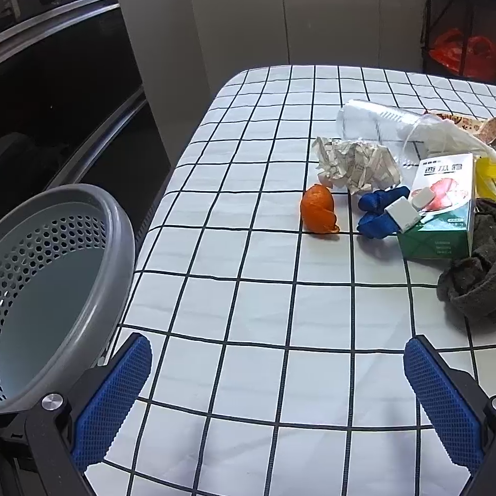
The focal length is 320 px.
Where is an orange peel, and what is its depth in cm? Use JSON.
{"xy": [319, 211], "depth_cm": 22.9}
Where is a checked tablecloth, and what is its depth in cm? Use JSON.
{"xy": [278, 315], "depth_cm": 20.0}
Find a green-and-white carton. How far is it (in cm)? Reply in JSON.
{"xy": [443, 207], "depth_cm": 19.5}
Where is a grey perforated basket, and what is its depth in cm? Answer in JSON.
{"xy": [37, 300], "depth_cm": 33.7}
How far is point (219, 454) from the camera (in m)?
0.14
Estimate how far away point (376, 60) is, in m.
1.04
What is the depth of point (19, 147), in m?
0.37
